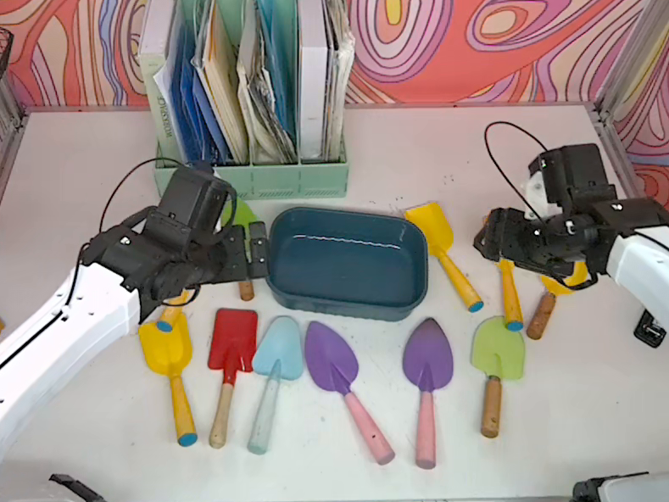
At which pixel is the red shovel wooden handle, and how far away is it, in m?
(231, 332), 0.928 m
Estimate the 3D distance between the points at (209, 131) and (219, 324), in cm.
30.3
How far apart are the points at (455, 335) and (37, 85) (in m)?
0.90
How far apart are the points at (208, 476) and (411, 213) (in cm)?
51.2
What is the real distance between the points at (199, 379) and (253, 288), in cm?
15.4
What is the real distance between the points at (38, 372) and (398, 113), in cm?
95.1
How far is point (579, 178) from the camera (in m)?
0.67
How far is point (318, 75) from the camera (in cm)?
99.0
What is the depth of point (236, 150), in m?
1.09
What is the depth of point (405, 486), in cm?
80.5
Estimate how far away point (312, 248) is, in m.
1.03
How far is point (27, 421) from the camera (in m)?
0.47
